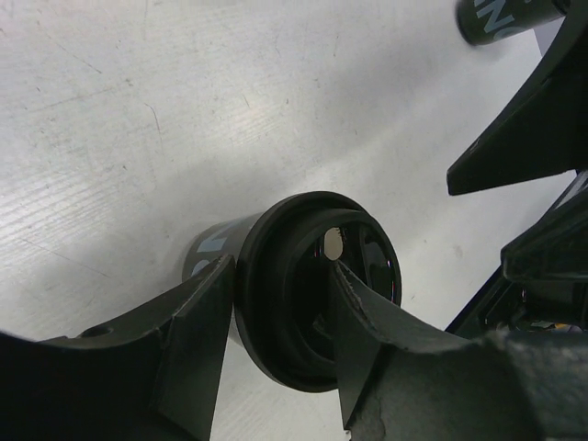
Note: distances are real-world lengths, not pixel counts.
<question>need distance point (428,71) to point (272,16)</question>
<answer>About 188 millimetres.</answer>
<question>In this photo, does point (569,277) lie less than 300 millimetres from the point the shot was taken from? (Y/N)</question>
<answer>Y.</answer>
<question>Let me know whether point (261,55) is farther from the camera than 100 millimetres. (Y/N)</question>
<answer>Y.</answer>
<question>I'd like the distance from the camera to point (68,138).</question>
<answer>About 204 millimetres.</answer>
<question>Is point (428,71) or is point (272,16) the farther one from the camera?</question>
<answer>Point (428,71).</answer>
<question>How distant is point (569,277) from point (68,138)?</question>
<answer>About 248 millimetres.</answer>
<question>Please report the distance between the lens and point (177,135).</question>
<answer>About 237 millimetres.</answer>
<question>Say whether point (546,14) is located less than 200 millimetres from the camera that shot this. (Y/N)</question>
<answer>N.</answer>
